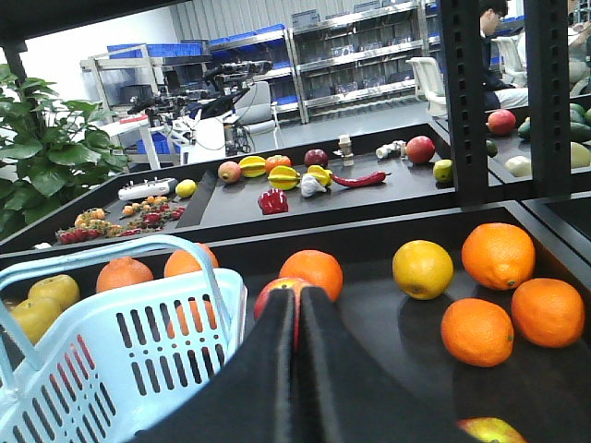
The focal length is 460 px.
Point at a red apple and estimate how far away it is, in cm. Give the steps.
Location: (419, 147)
Opposite edges: (405, 149), (434, 149)
Size in the image = 434 - 405 = 29 px
Physical size ≈ 7.8 cm
Distance from the camera = focal length × physical size / size in the image = 460 × 7.8 / 29 = 123.7 cm
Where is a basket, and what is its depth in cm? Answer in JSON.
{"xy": [107, 373], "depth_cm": 52.0}
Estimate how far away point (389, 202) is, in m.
0.900
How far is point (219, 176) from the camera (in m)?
1.669
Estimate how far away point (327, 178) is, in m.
1.258
